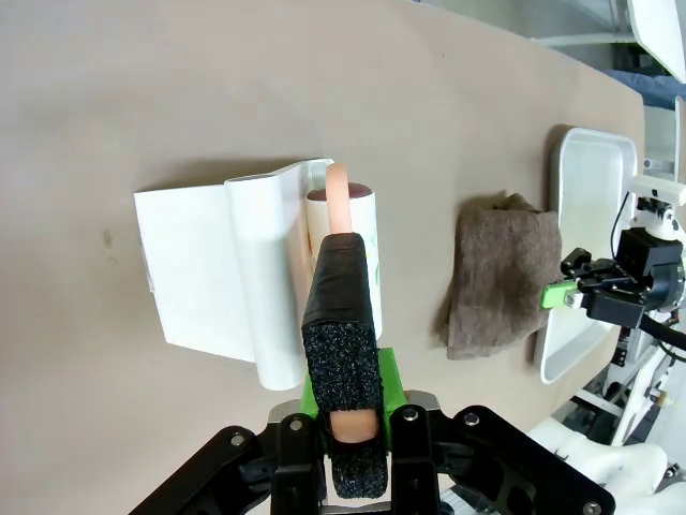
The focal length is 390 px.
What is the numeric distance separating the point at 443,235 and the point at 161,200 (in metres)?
0.251

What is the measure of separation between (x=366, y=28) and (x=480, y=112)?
0.147 meters

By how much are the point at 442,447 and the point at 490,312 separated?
0.312 meters

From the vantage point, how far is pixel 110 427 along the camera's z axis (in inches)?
9.43

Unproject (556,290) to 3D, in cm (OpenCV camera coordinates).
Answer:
(19.0, 1.1, 32.3)

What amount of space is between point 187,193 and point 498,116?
1.048 feet

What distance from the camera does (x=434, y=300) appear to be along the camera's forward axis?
377 millimetres

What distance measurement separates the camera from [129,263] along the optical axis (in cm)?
22.3

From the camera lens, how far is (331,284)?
0.399 feet

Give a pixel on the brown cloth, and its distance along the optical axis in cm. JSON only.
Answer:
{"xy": [498, 275], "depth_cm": 37.7}

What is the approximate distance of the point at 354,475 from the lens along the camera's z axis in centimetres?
11.4

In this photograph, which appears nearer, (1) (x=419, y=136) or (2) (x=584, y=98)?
(1) (x=419, y=136)

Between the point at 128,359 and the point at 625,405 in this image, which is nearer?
the point at 128,359

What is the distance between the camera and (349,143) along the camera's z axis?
0.283 metres

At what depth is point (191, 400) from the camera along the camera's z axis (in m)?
0.270

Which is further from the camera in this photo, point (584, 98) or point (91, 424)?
point (584, 98)

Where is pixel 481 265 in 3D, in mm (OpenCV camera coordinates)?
(132, -13, 373)

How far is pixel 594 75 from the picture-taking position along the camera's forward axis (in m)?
0.453
